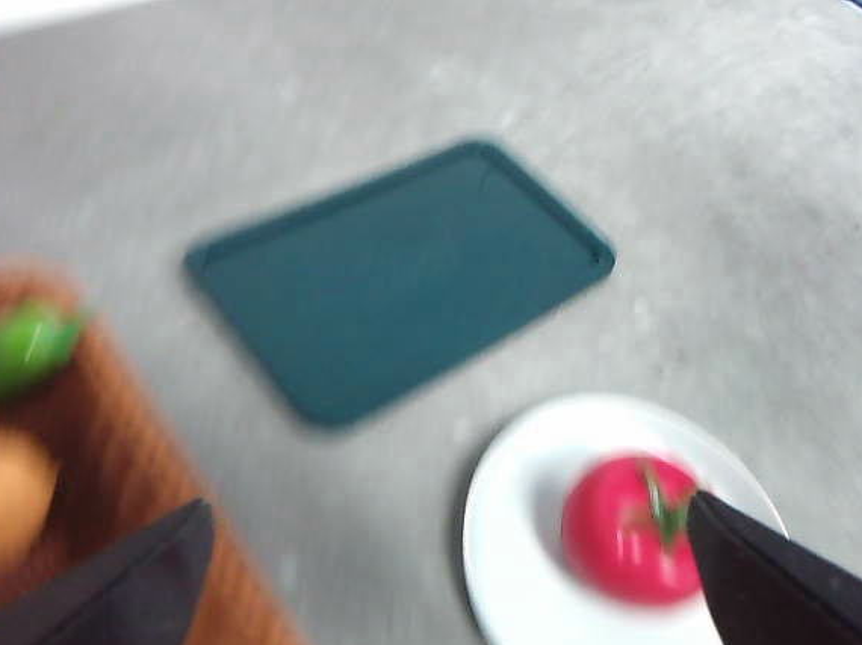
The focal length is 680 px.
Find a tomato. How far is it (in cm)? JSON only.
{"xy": [625, 514], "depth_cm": 33.8}
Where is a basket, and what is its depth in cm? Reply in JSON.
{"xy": [127, 473], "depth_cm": 30.8}
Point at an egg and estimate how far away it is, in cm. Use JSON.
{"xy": [9, 473], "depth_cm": 28.5}
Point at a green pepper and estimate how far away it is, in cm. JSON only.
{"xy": [29, 342], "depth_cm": 30.2}
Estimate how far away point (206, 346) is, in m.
0.404
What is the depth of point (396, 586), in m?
0.348
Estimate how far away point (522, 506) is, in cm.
38.3
